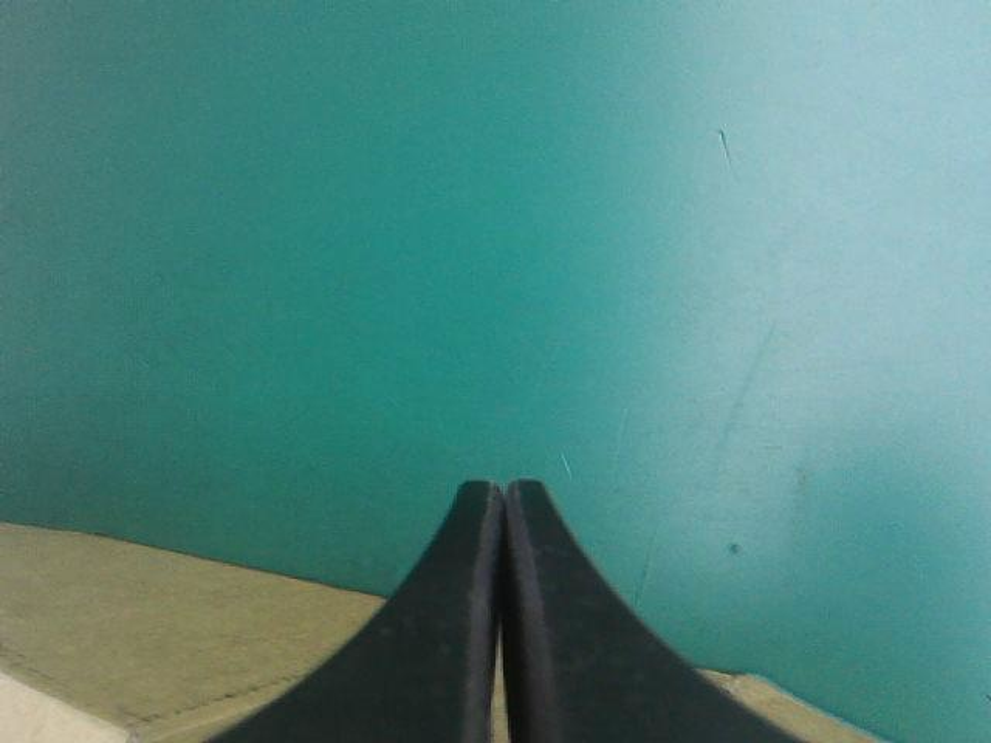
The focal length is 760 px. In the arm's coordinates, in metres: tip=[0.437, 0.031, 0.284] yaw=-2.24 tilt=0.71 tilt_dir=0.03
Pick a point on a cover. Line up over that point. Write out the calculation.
Cover: pixel (465, 232)
Spot straight below the gripper: (746, 498)
Error right in the picture ~ -0.129 m
Error up in the picture ~ 0.123 m
Picture right, in the arm's axes = (cos(yaw), sin(yaw)) = (cos(-2.24), sin(-2.24)) = (-0.620, -0.784)
Picture up, in the arm's axes = (-sin(yaw), cos(yaw)) = (0.784, -0.620)
Move = error right * picture right + error up * picture up = -0.129 * (-0.620, -0.784) + 0.123 * (0.784, -0.620) = (0.176, 0.025) m
Goal = tip + move = (0.437, 0.031) + (0.176, 0.025) = (0.613, 0.056) m
Length of the move = sqrt(0.176**2 + 0.025**2) = 0.178 m
Lined up before moving (within 0.02 m)? 0.178 >= 0.02, so no
